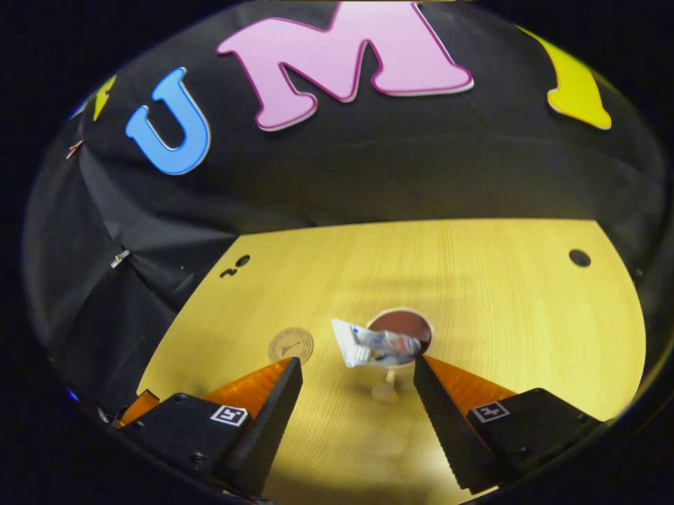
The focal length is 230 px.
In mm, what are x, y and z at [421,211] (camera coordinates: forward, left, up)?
(446, -177, 100)

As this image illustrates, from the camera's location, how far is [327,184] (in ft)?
1.440

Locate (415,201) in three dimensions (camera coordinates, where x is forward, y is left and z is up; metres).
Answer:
(0.426, -0.156, 0.118)

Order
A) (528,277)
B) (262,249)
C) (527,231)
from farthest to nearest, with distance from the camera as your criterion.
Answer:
1. (262,249)
2. (527,231)
3. (528,277)

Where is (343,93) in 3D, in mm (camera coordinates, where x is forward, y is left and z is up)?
(253, -4, 265)

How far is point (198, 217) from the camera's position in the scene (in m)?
0.631

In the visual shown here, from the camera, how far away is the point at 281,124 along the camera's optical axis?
317 mm

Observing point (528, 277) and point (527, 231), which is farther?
point (527, 231)

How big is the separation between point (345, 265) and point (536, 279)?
0.373 metres

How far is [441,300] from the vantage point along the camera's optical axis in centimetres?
31.8

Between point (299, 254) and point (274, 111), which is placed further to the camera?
point (299, 254)

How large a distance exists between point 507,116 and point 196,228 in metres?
0.916

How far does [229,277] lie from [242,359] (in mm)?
306

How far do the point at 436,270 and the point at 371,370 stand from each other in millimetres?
222

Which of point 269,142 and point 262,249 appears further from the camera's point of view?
point 262,249

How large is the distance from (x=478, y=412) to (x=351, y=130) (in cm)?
39.4

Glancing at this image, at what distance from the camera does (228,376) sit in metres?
0.325

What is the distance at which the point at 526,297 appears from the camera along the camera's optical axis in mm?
251

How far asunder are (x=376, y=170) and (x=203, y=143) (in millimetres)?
366

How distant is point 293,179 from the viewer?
43.9 centimetres

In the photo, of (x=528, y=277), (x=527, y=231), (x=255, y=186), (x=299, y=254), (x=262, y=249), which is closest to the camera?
(x=528, y=277)

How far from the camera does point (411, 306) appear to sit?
0.332 m

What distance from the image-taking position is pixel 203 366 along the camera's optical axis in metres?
0.355
